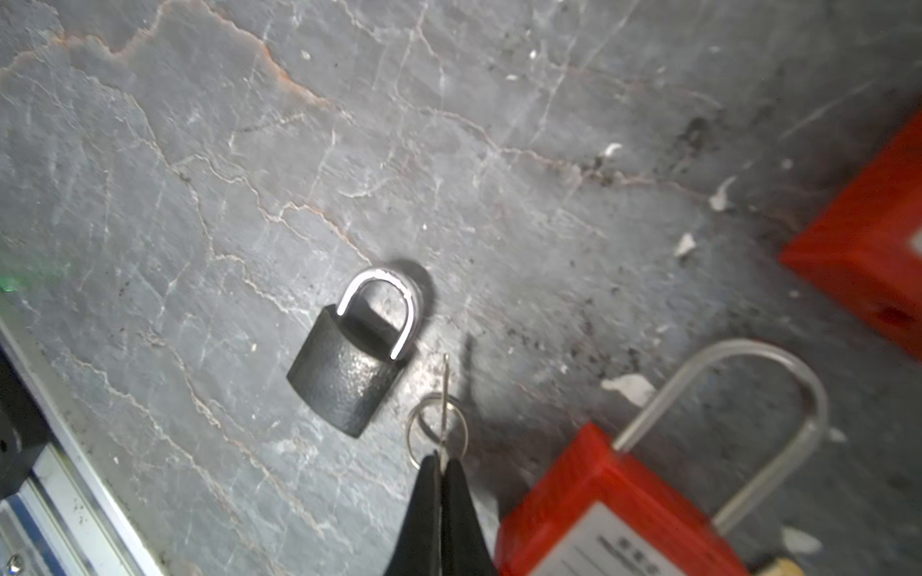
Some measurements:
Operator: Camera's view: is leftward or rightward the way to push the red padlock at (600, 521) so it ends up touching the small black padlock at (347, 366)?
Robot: Leftward
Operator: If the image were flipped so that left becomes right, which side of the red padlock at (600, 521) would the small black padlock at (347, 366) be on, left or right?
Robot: Right
